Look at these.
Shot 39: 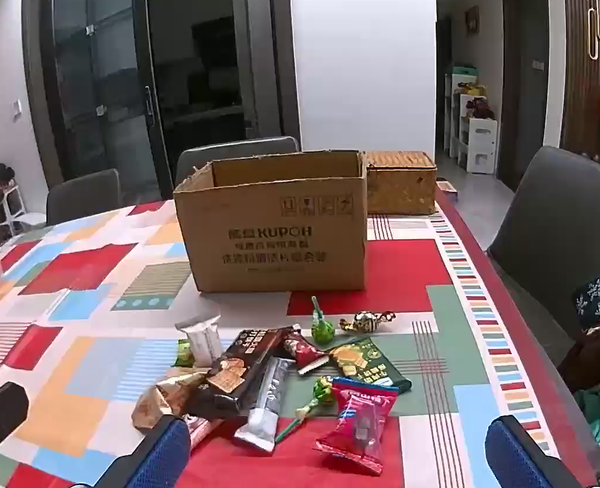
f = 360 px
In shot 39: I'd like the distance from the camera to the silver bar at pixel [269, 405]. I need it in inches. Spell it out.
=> eleven inches
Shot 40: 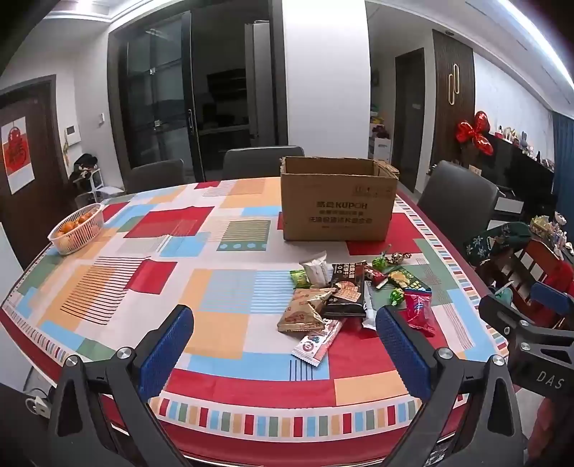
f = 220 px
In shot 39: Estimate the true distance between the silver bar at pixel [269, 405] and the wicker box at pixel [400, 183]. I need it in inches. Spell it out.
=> nineteen inches
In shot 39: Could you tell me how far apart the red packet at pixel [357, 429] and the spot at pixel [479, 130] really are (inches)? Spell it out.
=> one hundred forty-seven inches
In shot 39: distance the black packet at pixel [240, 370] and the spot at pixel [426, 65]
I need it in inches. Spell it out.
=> sixty inches
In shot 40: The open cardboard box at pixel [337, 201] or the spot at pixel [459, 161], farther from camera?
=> the spot at pixel [459, 161]
